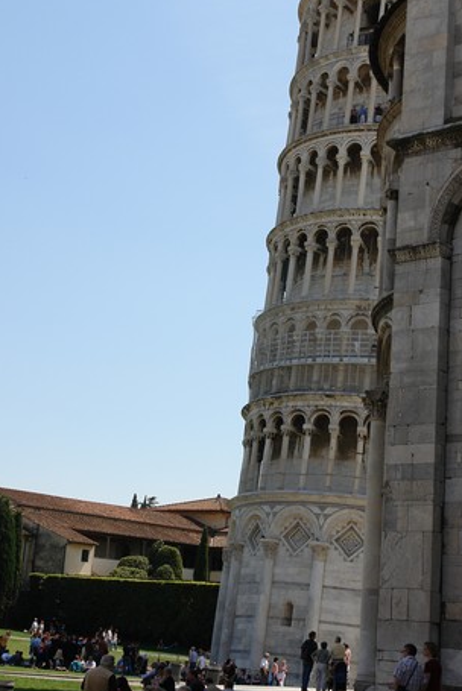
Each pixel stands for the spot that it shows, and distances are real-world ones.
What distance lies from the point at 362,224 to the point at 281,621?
21.8 meters

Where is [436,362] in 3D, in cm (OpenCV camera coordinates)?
(374, 30, 2082)

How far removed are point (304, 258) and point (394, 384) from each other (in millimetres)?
45647

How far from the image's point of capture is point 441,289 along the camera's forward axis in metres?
21.2

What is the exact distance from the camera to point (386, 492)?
2100 centimetres

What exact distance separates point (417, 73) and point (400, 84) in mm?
4931

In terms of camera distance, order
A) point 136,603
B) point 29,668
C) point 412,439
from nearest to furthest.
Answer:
point 412,439 < point 29,668 < point 136,603

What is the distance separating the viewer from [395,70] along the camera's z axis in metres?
27.8

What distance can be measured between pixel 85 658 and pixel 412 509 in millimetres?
26659

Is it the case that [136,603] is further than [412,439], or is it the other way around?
[136,603]

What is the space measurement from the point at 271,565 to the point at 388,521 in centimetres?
3979

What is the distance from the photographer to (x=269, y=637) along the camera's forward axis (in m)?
58.5

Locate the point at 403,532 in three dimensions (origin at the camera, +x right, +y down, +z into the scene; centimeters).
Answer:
(305, 330, 2041)

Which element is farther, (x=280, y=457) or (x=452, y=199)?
(x=280, y=457)

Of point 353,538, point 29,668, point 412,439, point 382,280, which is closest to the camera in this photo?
point 412,439

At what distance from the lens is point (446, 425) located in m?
20.7

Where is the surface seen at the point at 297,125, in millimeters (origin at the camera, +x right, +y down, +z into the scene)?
(4090, -13628, 70379)

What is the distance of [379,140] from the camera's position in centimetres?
3162

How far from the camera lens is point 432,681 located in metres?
16.8

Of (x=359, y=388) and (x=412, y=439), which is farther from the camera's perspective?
(x=359, y=388)

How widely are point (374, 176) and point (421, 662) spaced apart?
47.7 metres

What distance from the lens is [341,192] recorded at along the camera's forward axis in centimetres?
6533

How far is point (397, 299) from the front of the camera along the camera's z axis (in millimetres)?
21729
